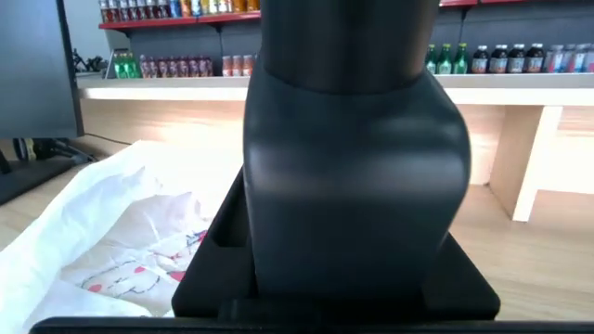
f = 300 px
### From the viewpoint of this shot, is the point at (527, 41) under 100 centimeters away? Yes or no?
no

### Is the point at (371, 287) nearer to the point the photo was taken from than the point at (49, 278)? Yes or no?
yes

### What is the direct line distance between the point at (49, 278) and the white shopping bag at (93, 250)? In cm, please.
approx. 6.9 centimeters

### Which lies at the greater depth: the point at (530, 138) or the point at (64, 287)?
the point at (530, 138)

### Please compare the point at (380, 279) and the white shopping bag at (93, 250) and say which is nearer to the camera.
the point at (380, 279)

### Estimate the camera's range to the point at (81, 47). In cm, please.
approx. 354.8 centimeters

